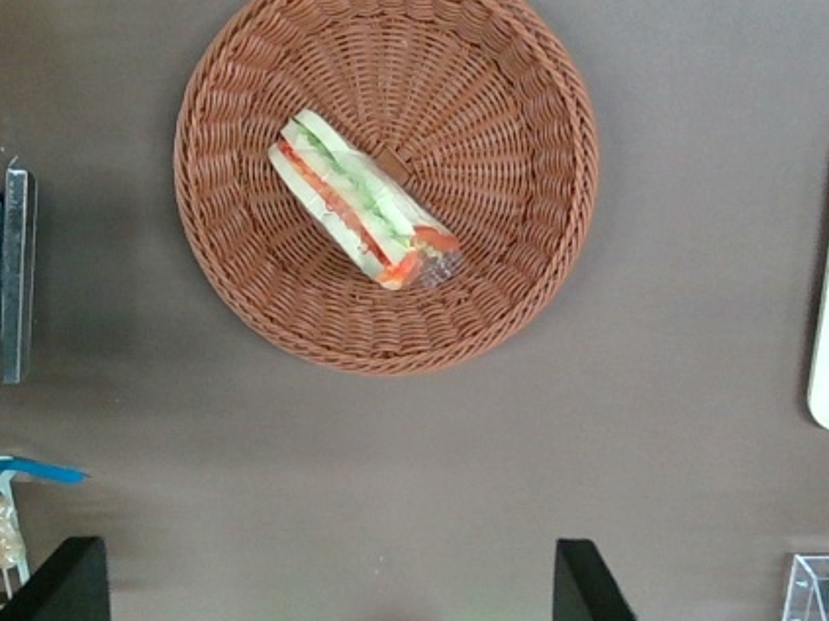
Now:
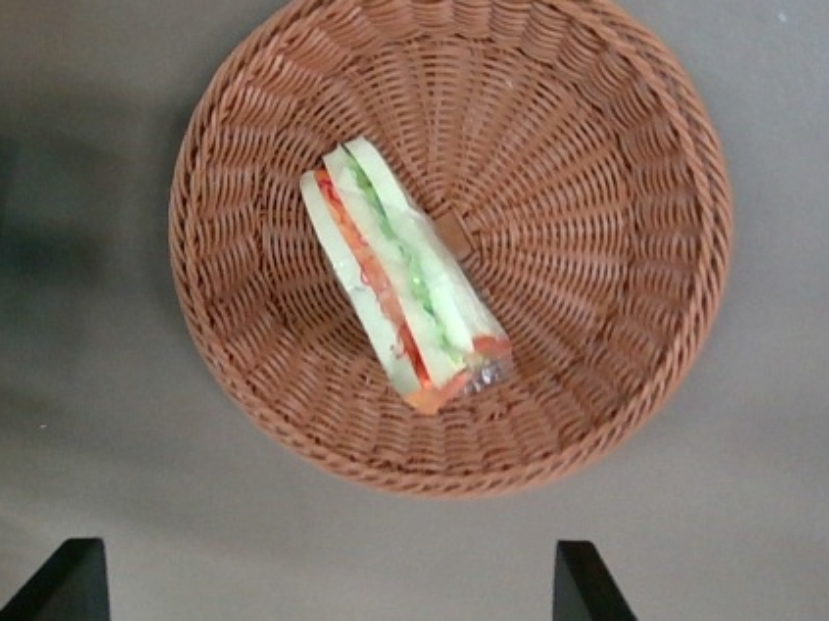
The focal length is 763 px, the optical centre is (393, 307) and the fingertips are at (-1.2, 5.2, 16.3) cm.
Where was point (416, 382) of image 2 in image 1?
[381, 267]
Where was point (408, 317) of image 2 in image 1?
[365, 224]
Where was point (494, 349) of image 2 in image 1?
[439, 240]
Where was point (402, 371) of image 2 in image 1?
[369, 261]
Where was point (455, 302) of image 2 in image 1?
[396, 205]
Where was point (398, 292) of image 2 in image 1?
[355, 209]
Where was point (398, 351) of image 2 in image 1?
[364, 249]
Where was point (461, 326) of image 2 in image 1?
[403, 220]
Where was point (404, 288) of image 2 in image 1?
[358, 205]
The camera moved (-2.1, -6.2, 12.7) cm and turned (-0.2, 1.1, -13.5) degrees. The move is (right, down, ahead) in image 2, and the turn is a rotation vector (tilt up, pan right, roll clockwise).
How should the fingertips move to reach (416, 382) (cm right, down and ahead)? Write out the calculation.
Same point in image 1: (381, 267)
Lens distortion: small
Corrected for the turn = (381, 267) rotated by (0.2, -1.1, 13.5) degrees = (376, 261)
Disparity in y = 261 - 382 = -121 px
Pixels from centre = 261 - 307 = -46 px
Depth = (focal length * move down - pixels from centre * move ahead) / disparity = (763 * (-6.2) - (-46) * 12.7) / (-121) = (-4730.6 - (-584.2)) / (-121) = -4146.4 / (-121) = 34.3 cm
Right of the camera = (x - centre x) * depth / focal length = (416 - 393) * 34.3 / 763 = 1.0 cm
Down from the camera = (y - centre y) * depth / focal length = (382 - 307) * 34.3 / 763 = 3.4 cm
Offset = (right, down, depth) - fingertips = (1.0, 3.4, 34.3) - (-1.2, 5.2, 16.3) = (2.2, -1.8, 18.0) cm
Between the fingers? no
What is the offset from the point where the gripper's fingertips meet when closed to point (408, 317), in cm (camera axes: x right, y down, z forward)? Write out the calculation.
Same point in image 1: (365, 224)
Lens distortion: small
Corrected for the turn = (365, 224) rotated by (0.2, -1.1, 13.5) degrees = (371, 215)
Disparity in y = 215 - 317 = -102 px
Pixels from centre = 215 - 307 = -92 px
Depth = (focal length * move down - pixels from centre * move ahead) / disparity = (763 * (-6.2) - (-92) * 12.7) / (-102) = (-4730.6 - (-1168.4)) / (-102) = -3562.2 / (-102) = 34.9 cm
Right of the camera = (x - centre x) * depth / focal length = (408 - 393) * 34.9 / 763 = 0.7 cm
Down from the camera = (y - centre y) * depth / focal length = (317 - 307) * 34.9 / 763 = 0.5 cm
Offset = (right, down, depth) - fingertips = (0.7, 0.5, 34.9) - (-1.2, 5.2, 16.3) = (1.9, -4.7, 18.6) cm
Between the fingers? no
